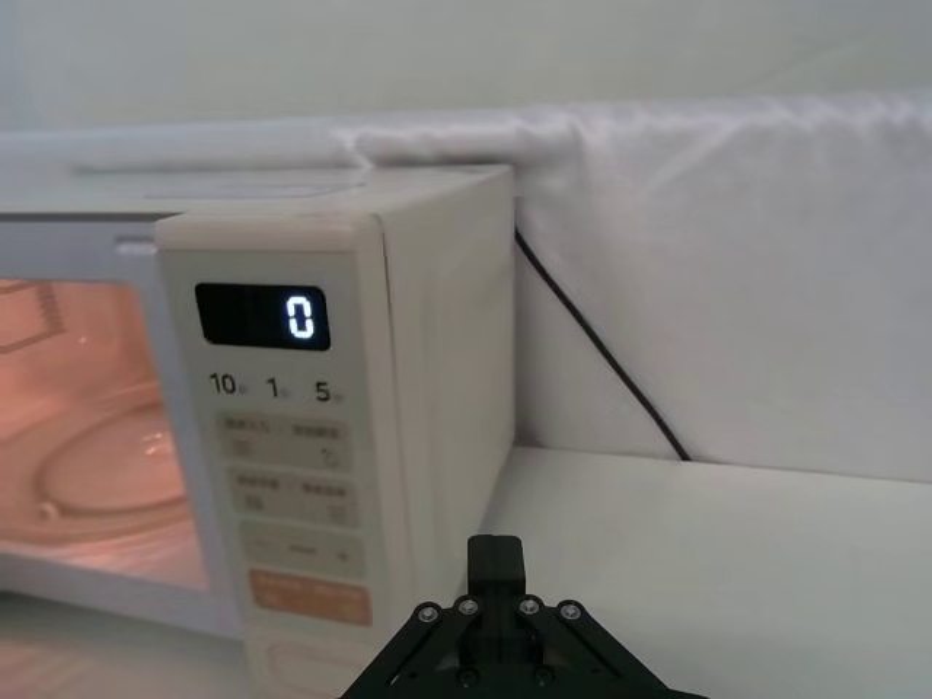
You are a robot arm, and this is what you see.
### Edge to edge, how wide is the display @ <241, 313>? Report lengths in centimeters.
Approximately 2.2 centimeters

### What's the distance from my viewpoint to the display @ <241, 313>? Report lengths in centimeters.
Approximately 20.7 centimeters

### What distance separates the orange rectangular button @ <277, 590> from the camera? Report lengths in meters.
Approximately 0.255 meters

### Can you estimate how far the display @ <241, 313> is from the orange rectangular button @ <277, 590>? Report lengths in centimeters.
Approximately 13.0 centimeters

